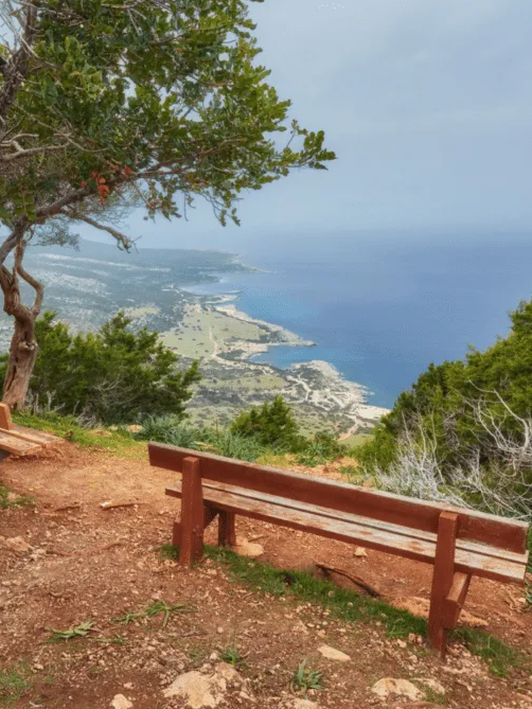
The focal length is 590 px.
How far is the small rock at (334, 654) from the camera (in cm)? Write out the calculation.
Endpoints: (318, 647), (349, 660)
Real span ≈ 19.4 cm
Span in the image = √((349 - 318)² + (660 - 647)²) = 34 px
Distance from the camera = focal length × real span / span in the image = 590 × 19.4 / 34 = 336.6 cm
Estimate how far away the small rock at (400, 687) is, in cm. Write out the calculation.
Endpoints: (370, 689), (423, 693)
Real span ≈ 27.7 cm
Span in the image = √((423 - 370)² + (693 - 689)²) = 53 px
Distance from the camera = focal length × real span / span in the image = 590 × 27.7 / 53 = 308.4 cm
